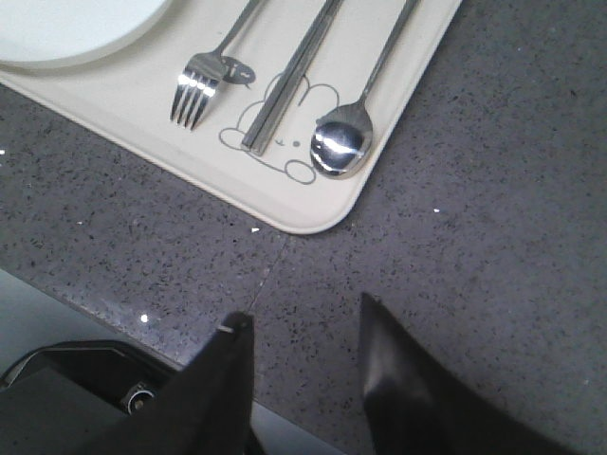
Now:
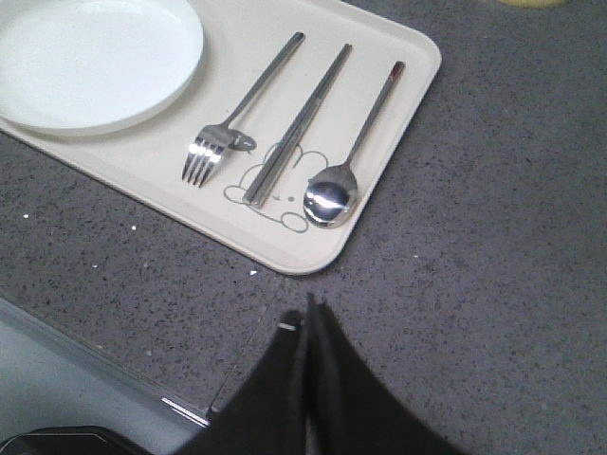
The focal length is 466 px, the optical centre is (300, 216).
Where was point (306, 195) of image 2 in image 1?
[314, 138]
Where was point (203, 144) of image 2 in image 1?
[193, 77]
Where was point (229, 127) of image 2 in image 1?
[223, 54]
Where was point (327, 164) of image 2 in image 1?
[338, 101]
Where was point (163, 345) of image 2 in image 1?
[159, 310]
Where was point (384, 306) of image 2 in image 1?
[398, 268]
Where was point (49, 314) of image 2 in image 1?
[35, 276]
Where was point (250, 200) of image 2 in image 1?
[250, 146]
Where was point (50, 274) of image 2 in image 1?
[32, 232]
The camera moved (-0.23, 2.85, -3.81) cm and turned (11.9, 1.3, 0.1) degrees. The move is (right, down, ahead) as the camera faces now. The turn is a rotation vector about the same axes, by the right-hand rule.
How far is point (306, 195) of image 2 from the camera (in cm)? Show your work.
Same point in image 1: (314, 138)
Lens distortion: small
With the camera's turn undone = (314, 138) rotated by (-11.9, -1.3, -0.1) degrees = (303, 236)
Disparity in y = 236 - 195 = 41 px
Pixels from centre = 236 - 216 = 20 px
Depth = (focal length * move down - pixels from centre * move ahead) / disparity = (466 * 2.85 - 20 * (-3.81)) / 41 = (1328.1 - (-76.2)) / 41 = 1404.3 / 41 = 34.3 cm
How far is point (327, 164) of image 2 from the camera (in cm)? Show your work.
Same point in image 1: (338, 101)
Lens distortion: small
With the camera's turn undone = (338, 101) rotated by (-11.9, -1.3, -0.1) degrees = (326, 200)
Disparity in y = 200 - 164 = 36 px
Pixels from centre = 200 - 216 = -16 px
Depth = (focal length * move down - pixels from centre * move ahead) / disparity = (466 * 2.85 - (-16) * (-3.81)) / 36 = (1328.1 - 60.96) / 36 = 1267.14 / 36 = 35.2 cm
